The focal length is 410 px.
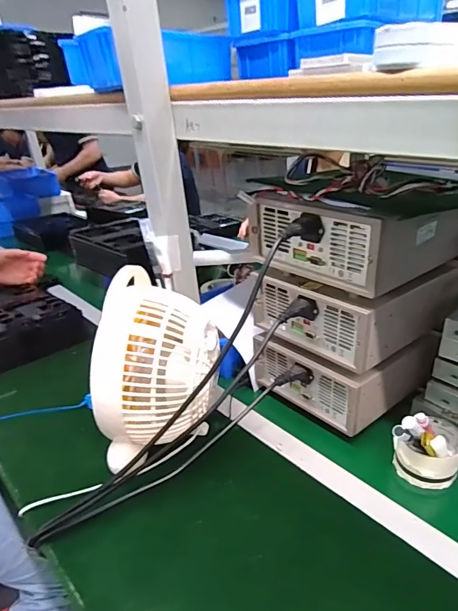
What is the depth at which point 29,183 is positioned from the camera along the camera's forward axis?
2097 mm

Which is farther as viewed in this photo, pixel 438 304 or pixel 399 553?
pixel 438 304

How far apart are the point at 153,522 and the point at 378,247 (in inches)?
16.03

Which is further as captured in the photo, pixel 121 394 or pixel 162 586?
pixel 121 394

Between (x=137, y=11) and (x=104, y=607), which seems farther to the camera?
(x=137, y=11)

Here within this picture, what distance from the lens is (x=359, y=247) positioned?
48.9cm

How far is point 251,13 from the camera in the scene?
0.74 m

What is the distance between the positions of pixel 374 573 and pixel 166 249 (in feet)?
1.66

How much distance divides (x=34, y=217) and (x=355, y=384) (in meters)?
1.84

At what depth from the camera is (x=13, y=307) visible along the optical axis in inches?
38.01

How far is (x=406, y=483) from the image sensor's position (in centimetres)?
50.7

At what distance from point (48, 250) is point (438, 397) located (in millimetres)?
1566

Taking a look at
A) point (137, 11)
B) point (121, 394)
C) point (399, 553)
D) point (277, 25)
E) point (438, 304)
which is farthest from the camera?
point (277, 25)

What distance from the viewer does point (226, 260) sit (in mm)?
696

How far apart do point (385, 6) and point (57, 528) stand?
30.29 inches

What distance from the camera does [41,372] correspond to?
0.90 metres

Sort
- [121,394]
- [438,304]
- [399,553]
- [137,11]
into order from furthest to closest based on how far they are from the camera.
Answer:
[438,304]
[137,11]
[121,394]
[399,553]

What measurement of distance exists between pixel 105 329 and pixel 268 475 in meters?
0.28

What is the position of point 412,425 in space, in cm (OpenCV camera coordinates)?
(21.2, 13.8, 43.8)

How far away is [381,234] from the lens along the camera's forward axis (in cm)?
45.0

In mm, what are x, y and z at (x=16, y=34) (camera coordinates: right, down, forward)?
(-557, -704, 1389)

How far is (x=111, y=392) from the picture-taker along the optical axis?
19.51 inches

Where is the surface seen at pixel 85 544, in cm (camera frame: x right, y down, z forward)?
(-16.7, 27.8, 46.1)
